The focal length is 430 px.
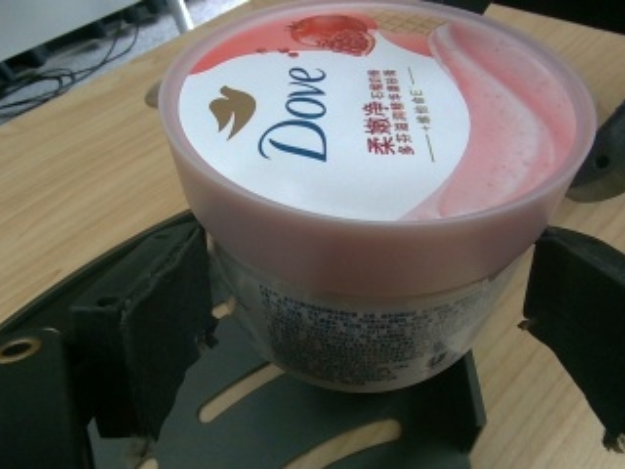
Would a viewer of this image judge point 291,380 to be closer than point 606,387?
No

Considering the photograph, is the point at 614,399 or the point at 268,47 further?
the point at 268,47

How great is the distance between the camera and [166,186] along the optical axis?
270mm

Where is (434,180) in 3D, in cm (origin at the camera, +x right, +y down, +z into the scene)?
(2.0, -0.9, 6.9)

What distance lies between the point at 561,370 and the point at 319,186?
0.492 ft

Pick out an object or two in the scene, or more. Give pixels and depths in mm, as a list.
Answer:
- Dove jar (375, 167): 71 mm

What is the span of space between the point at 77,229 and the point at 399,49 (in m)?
0.233

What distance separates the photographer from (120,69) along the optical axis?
383mm

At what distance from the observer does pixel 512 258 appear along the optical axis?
0.252ft

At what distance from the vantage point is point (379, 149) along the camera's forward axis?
0.241 feet

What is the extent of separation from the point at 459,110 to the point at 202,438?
0.508 ft

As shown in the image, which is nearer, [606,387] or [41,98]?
[606,387]

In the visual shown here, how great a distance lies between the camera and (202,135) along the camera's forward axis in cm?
7.5

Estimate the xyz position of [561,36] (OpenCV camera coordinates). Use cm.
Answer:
(18.9, -15.0, 31.1)

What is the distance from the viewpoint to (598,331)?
0.073 m

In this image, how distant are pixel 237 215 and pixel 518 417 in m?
0.144

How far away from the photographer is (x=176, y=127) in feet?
0.251

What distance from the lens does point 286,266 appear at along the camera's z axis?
0.072 metres
